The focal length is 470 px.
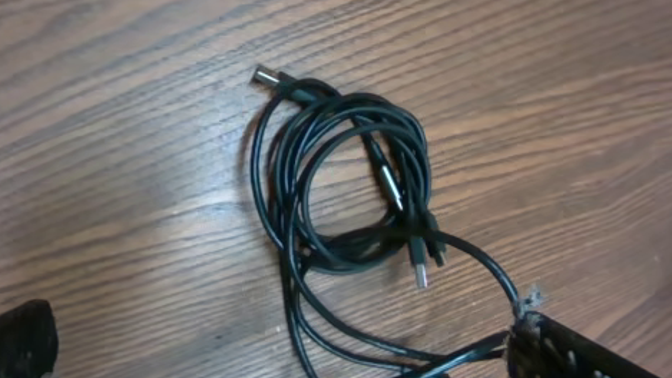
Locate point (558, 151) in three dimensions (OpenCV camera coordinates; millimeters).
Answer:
(154, -27, 341)

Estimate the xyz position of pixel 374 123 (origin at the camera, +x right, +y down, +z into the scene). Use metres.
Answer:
(0.022, -0.038, 0.275)

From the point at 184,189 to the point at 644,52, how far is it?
0.357 m

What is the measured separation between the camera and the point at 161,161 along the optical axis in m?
0.246

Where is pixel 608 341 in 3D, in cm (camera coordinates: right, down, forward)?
(18.9, 10.6, 34.9)

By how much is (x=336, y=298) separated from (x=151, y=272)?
0.350ft

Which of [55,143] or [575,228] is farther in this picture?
[575,228]

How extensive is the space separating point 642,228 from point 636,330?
2.87 inches

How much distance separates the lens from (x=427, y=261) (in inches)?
11.87

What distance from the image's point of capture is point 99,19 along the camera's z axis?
23.7cm

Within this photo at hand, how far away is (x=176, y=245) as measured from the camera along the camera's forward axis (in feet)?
0.815

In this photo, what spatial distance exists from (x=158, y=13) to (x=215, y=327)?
0.178 meters

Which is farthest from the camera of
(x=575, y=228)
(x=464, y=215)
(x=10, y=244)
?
(x=575, y=228)

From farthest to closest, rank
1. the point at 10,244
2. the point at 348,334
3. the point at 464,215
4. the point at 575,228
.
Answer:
the point at 575,228 > the point at 464,215 > the point at 348,334 > the point at 10,244

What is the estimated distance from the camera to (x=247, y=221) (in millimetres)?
262

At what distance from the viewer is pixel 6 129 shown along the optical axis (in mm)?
220

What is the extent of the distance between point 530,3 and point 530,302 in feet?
0.684

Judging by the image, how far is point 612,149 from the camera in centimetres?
35.8

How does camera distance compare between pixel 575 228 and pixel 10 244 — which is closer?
pixel 10 244

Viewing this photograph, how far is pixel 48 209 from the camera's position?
8.89 inches

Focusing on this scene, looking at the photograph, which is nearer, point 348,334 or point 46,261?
point 46,261

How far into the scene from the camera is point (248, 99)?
0.265 metres

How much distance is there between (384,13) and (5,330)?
0.276 m
